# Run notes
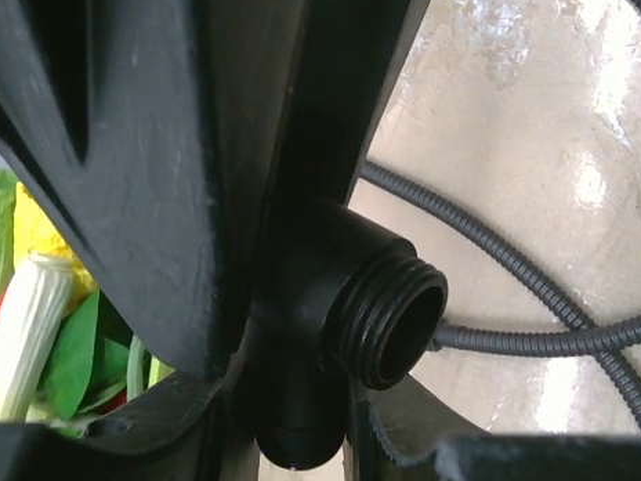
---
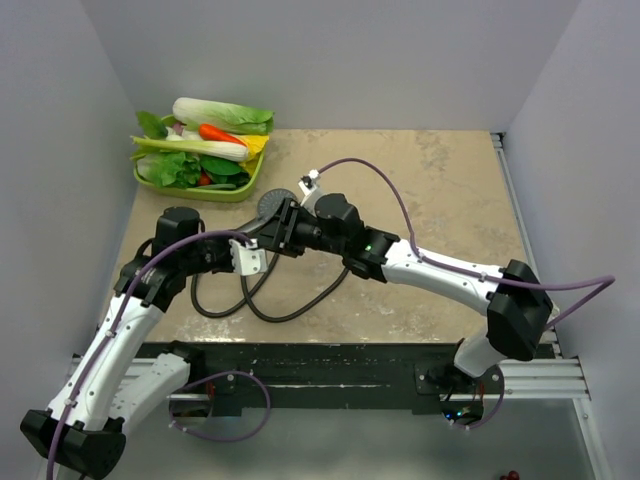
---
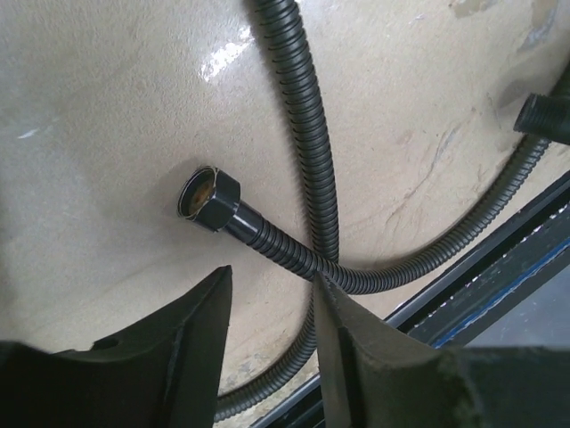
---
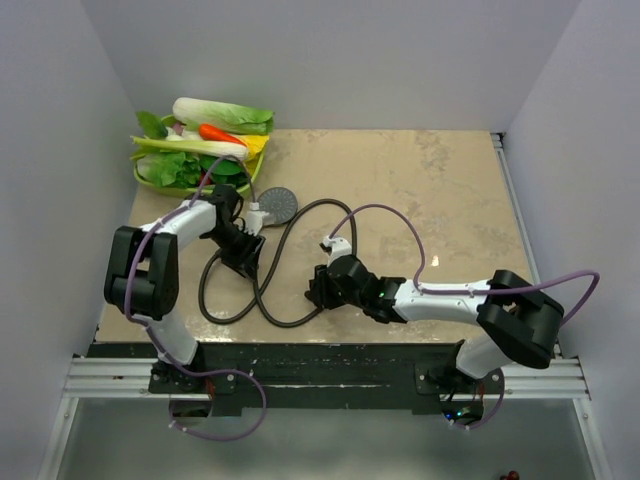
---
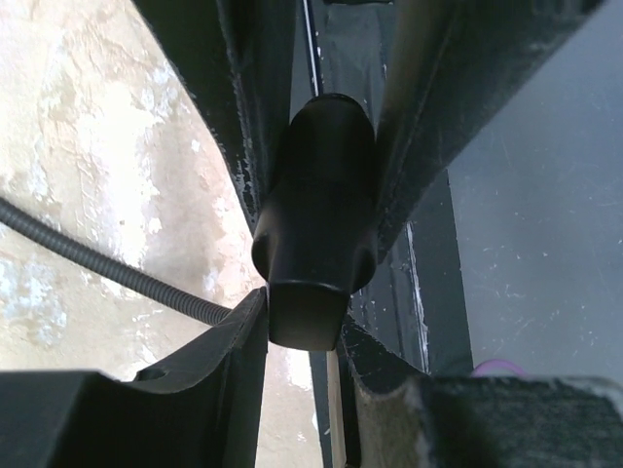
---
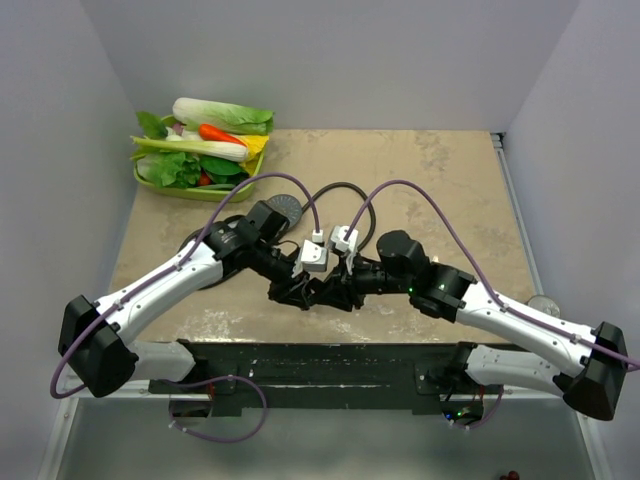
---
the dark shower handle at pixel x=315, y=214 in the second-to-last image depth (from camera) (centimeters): 7.3
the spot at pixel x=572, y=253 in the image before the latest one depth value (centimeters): 38.7
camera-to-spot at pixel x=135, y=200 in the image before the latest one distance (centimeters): 28.6
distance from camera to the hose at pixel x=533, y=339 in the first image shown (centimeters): 29.4
